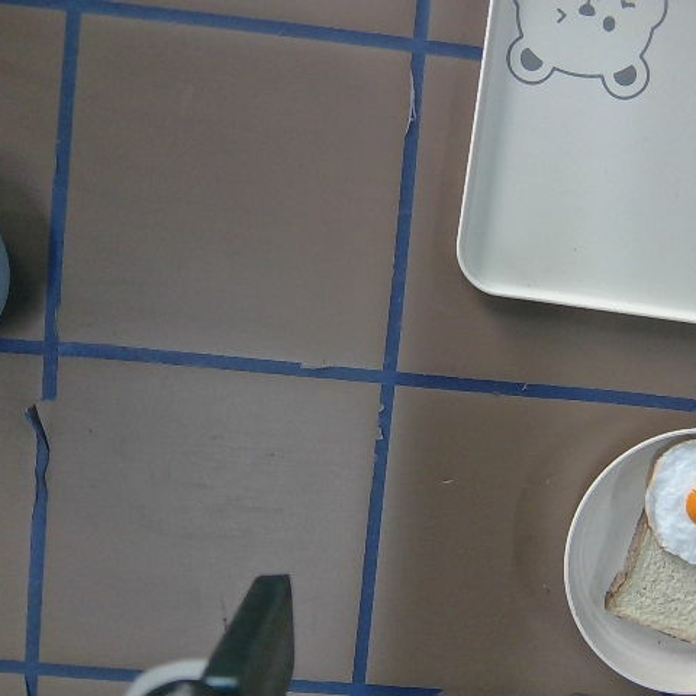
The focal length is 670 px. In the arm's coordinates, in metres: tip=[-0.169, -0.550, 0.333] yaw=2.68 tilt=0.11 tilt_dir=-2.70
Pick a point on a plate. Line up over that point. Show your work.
Plate: pixel (661, 663)
Spot straight below the gripper: (427, 417)
Offset right in the picture ≈ 0.174 m
Offset up in the picture ≈ -0.190 m
Picture right, in the arm's axes = (cos(yaw), sin(yaw)) = (cos(2.68), sin(2.68)) = (-0.895, 0.445)
Picture up, in the arm's axes = (-sin(yaw), cos(yaw)) = (-0.445, -0.895)
Move = offset right × picture right + offset up × picture up = 0.174 × (-0.895, 0.445) + (-0.190) × (-0.445, -0.895) = (-0.071, 0.247) m
Goal = tip + move = (-0.169, -0.550) + (-0.071, 0.247) = (-0.240, -0.303) m
Distance to move = √((-0.071)² + 0.247²) = 0.257 m
Already lined up (within 0.02 m)? 0.257 ≥ 0.02, so no
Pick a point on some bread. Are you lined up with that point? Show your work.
Bread: pixel (656, 593)
Spot straight below the gripper: (427, 417)
Offset right in the picture ≈ 0.166 m
Offset up in the picture ≈ -0.133 m
Picture right, in the arm's axes = (cos(yaw), sin(yaw)) = (cos(2.68), sin(2.68)) = (-0.895, 0.445)
Picture up, in the arm's axes = (-sin(yaw), cos(yaw)) = (-0.445, -0.895)
Move = offset right × picture right + offset up × picture up = 0.166 × (-0.895, 0.445) + (-0.133) × (-0.445, -0.895) = (-0.089, 0.193) m
Goal = tip + move = (-0.169, -0.550) + (-0.089, 0.193) = (-0.258, -0.357) m
Distance to move = √((-0.089)² + 0.193²) = 0.213 m
Lined up (within 0.02 m)? 0.213 ≥ 0.02, so no
